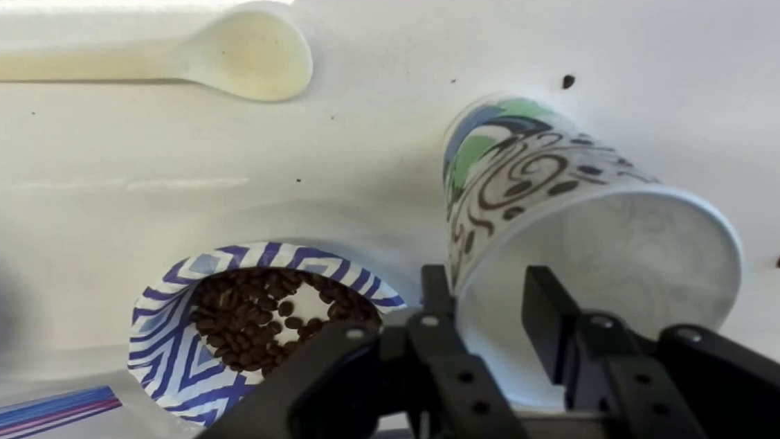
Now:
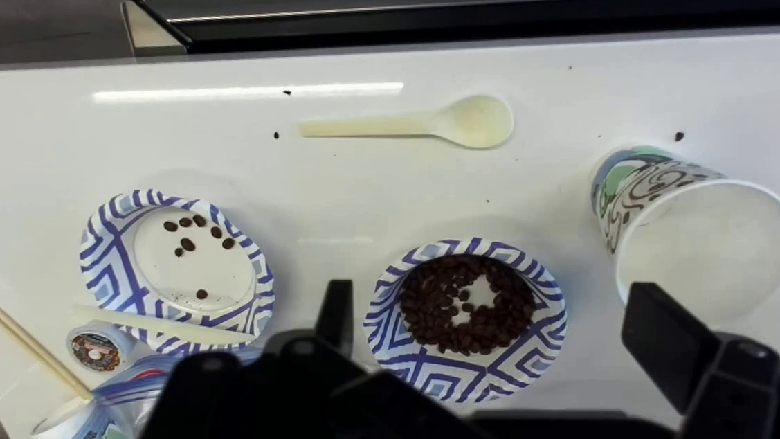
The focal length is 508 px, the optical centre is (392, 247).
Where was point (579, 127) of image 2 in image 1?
[421, 66]
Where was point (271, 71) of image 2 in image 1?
out of view
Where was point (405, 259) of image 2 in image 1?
[167, 277]
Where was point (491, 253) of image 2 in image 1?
[297, 265]
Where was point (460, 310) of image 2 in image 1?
[284, 327]
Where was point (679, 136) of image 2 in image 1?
[568, 81]
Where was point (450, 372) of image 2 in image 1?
hidden
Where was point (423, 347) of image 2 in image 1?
[240, 375]
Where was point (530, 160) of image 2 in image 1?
[352, 119]
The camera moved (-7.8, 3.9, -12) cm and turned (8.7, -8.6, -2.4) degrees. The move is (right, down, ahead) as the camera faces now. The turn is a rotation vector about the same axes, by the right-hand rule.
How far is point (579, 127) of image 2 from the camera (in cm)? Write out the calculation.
In image 1: (421, 66)
Lens distortion: small
With the camera's turn undone = (421, 66) rotated by (-8.7, 8.6, 2.4) degrees = (502, 149)
Disparity in x = 502 - 579 = -77 px
Pixels from centre = 502 - 392 = 110 px
Depth = (focal length × move right - pixels from centre × move ahead) / disparity = (508 × (-7.8) - 110 × (-12)) / (-77) = (-3962.4 - (-1320)) / (-77) = -2642.4 / (-77) = 34.3 cm
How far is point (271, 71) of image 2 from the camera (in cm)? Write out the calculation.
In image 1: out of view, so can't triangulate
Estimated depth ≈ 34.5 cm
